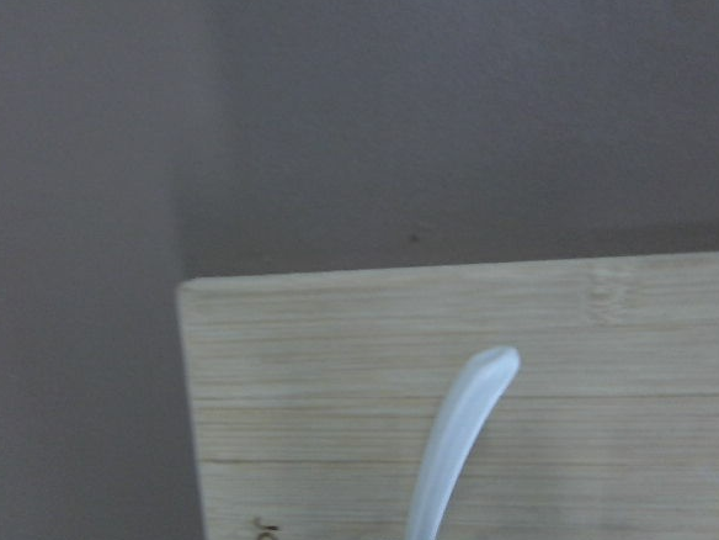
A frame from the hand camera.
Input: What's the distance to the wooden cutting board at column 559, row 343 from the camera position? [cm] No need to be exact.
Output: Looks like 18 centimetres.
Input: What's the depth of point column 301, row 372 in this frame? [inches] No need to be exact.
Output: 8 inches or so.
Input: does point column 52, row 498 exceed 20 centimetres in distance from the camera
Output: Yes.
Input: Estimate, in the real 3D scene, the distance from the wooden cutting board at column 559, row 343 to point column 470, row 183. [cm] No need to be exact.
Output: Looks like 6 centimetres.
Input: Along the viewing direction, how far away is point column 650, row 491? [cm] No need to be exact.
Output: Point column 650, row 491 sits about 18 centimetres away.
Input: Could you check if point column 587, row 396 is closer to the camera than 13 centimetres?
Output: No.
